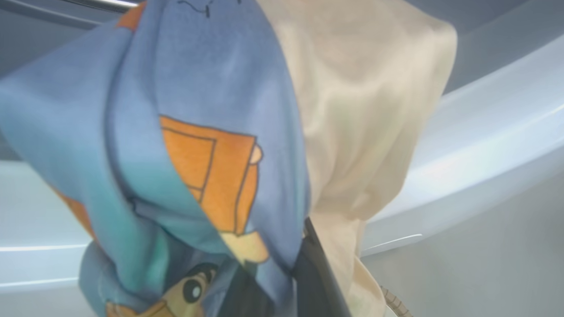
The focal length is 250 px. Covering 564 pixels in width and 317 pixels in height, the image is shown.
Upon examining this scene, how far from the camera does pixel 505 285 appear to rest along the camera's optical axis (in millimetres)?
401

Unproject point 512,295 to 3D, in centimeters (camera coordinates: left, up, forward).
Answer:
(-38.9, -23.2, 39.3)

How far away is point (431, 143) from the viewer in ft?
0.44

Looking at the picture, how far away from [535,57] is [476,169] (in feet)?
0.22

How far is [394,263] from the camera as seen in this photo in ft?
1.29

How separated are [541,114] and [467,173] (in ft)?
0.15

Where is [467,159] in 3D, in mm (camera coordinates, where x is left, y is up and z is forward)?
(-108, 0, 141)

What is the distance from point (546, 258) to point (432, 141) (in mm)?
570

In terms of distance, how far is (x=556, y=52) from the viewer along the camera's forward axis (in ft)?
0.31

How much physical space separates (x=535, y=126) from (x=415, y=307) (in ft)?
1.13

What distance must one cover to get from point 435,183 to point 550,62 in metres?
0.08

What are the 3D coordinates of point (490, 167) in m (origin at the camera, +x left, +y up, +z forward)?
(-0.120, -0.005, 0.138)

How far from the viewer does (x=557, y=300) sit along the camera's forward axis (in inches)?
15.73

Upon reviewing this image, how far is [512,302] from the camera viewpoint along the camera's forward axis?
387 millimetres

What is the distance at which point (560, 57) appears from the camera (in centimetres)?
9.7

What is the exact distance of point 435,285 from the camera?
1.262 ft

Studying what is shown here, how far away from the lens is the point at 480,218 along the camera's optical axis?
0.47m
